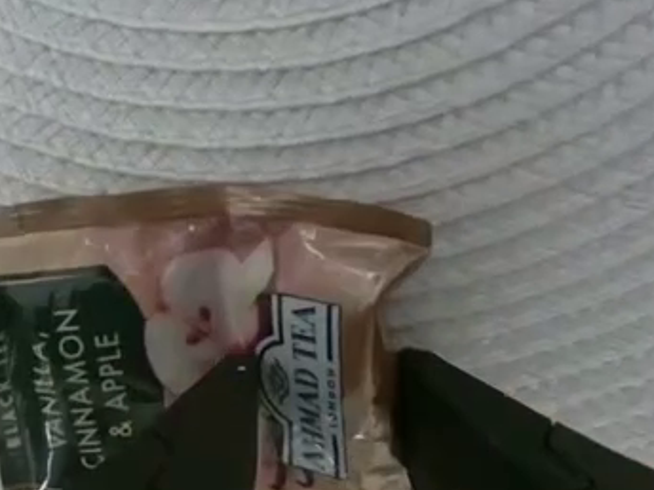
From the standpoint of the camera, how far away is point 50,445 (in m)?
0.11

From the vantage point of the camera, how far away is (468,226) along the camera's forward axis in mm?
99

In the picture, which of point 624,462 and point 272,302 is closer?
point 624,462

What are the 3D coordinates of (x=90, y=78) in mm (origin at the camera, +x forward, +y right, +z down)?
(91, -36, -25)

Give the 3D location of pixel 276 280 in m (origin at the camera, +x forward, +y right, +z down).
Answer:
(0.096, -0.008, 0.006)

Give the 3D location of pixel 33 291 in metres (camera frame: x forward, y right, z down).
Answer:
(0.100, -0.050, 0.008)

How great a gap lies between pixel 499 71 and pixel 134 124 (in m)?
0.05

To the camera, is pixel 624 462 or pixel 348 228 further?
pixel 348 228

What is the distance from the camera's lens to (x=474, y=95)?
0.301 ft

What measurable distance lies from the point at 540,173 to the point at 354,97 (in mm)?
30

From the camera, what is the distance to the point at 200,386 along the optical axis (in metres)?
0.09

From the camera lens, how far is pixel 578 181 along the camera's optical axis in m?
0.10

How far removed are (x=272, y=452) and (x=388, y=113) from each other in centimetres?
5.6

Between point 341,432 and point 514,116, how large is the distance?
5.5cm

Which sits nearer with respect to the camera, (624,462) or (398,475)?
(624,462)

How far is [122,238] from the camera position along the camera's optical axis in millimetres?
97

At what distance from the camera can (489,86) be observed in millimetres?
91

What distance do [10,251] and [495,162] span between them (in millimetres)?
79

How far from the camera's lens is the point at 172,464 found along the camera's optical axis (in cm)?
6.3

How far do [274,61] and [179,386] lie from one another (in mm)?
56

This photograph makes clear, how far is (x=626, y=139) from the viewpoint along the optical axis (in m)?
0.09
